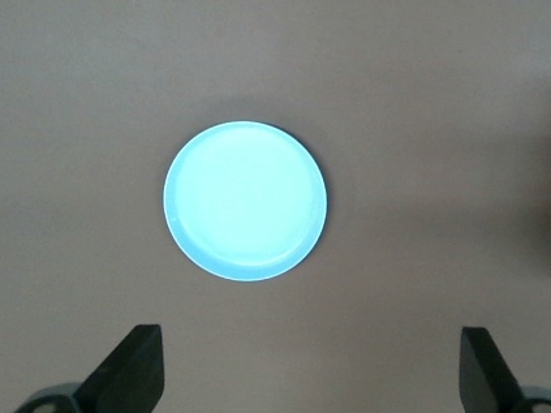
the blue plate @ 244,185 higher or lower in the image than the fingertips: higher
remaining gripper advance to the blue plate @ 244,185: 16.6 in
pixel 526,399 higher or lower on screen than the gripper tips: lower
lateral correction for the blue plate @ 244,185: left
